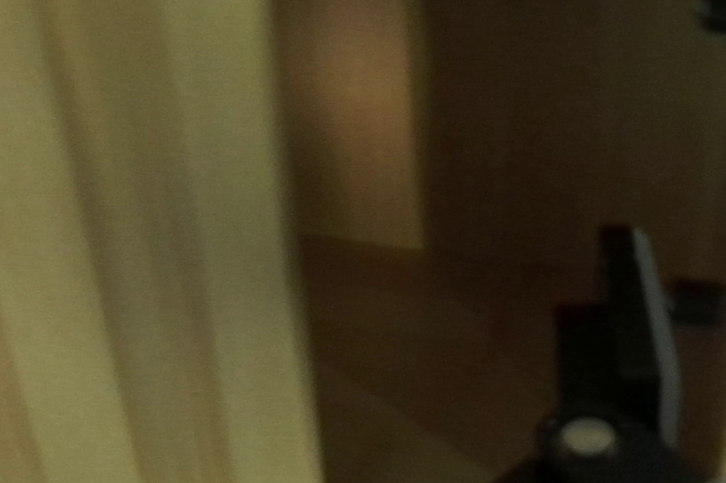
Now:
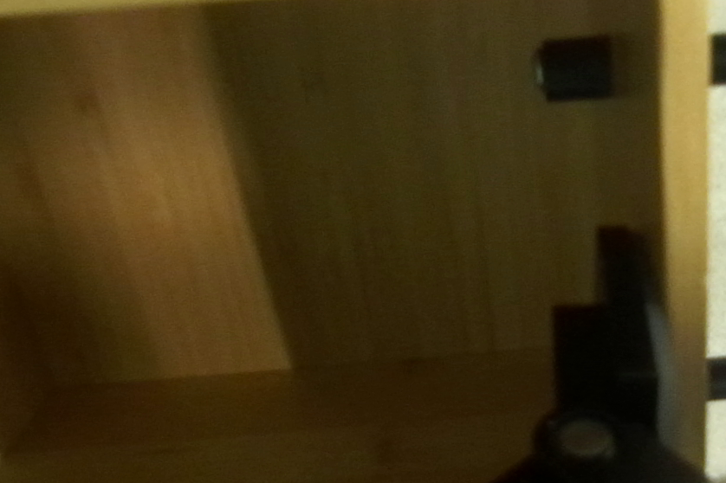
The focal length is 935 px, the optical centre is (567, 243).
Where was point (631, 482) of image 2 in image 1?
on the gripper
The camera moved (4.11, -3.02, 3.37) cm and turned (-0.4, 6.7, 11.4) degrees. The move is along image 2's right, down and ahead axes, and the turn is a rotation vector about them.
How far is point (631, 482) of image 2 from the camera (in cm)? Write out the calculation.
Same point in image 1: it moves with the camera, so can't triangulate
Estimated depth ~ 9.9 cm
